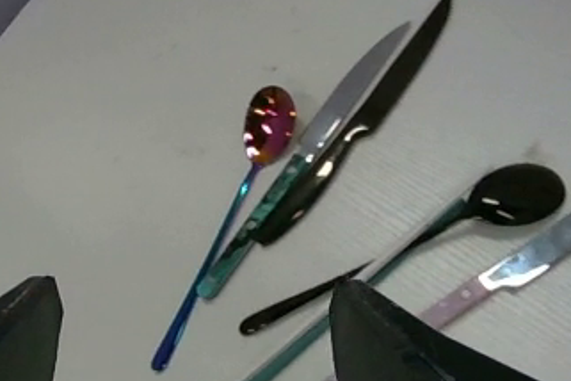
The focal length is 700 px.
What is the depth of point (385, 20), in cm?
49.1
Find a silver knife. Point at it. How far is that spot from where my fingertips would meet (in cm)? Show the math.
Where the fingertips would meet: pixel (191, 293), depth ~ 14.9 cm
Silver knife: pixel (361, 77), depth ~ 47.9 cm
Forward = object depth - fingertip depth = 47.9 - 14.9 = 33.0 cm
Right of the fingertips ~ 11.6 cm
Down from the fingertips ~ -10.1 cm
Total distance = sqrt(forward**2 + right**2 + down**2) = sqrt(33.0**2 + 11.6**2 + (-10.1)**2) = 36.4 cm
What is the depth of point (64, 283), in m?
0.523
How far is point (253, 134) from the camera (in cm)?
47.9
